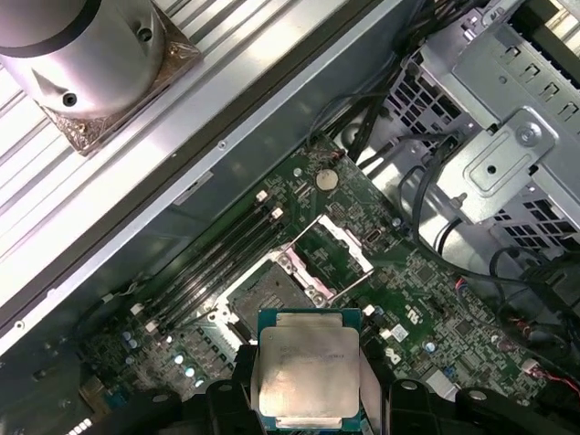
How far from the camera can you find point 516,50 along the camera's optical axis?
0.849ft

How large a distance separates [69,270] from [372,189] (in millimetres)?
247

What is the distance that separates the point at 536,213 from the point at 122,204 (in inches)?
11.45

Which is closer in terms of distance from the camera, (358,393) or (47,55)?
(358,393)

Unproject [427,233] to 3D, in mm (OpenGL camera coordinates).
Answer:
(130, -15, -343)

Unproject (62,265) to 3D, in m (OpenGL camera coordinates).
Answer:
(-0.115, -0.024, -0.181)

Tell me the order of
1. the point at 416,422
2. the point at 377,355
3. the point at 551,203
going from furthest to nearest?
the point at 551,203 > the point at 377,355 > the point at 416,422

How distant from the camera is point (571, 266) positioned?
0.827ft

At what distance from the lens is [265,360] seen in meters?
0.155

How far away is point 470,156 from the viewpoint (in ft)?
0.828

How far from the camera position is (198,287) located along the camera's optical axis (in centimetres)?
32.6

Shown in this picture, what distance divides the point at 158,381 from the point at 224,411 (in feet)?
0.858

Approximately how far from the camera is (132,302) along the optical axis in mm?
326

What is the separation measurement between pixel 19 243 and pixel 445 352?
422 mm

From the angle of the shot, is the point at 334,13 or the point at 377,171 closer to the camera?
the point at 334,13

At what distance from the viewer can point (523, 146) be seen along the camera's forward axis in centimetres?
25.2

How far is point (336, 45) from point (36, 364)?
27.9 centimetres

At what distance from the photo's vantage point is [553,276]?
251 millimetres

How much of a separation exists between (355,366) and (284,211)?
194mm

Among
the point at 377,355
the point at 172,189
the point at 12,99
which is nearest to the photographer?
the point at 377,355

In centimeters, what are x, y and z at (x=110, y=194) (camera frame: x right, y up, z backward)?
(-18.1, 2.3, -36.2)

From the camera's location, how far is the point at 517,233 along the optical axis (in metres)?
0.322

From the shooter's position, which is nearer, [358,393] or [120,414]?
[120,414]
